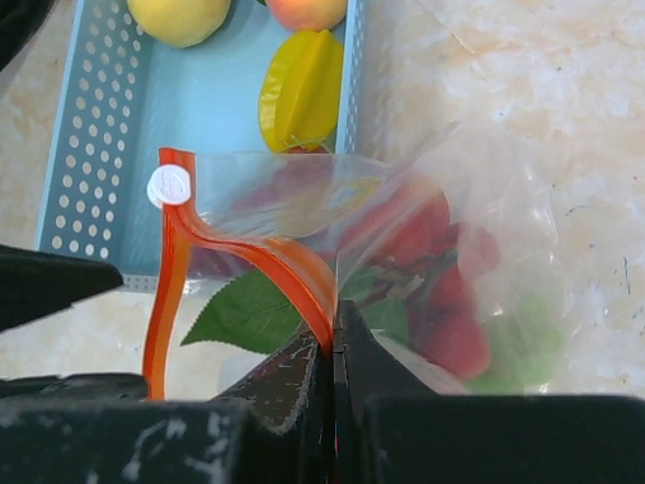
Q1. Need depth of pixel (462, 225) from the camera. Measure in mm.
A1. 352

Q2. distance camera pixel (329, 102)
Measure in mm.
A2. 359

Q3. Work out whether pixel (594, 60) or pixel (114, 261) is the more distant one.
A3. pixel (114, 261)

Q4. Length of the straight line joining pixel (613, 277) and pixel (592, 247)? Measure in mm.
A4. 25

Q5. Pixel (613, 277) is how far from the camera? Measure in mm.
A5. 327

Q6. What distance is pixel (592, 247) from the camera at? Measure in mm.
A6. 333

Q7. What's the distance from my viewpoint to pixel (536, 211)? Measure in mm.
A7. 344

Q8. Estimate how far pixel (594, 60) lies from pixel (536, 211) in the physical scene. Measure in mm.
A8. 124

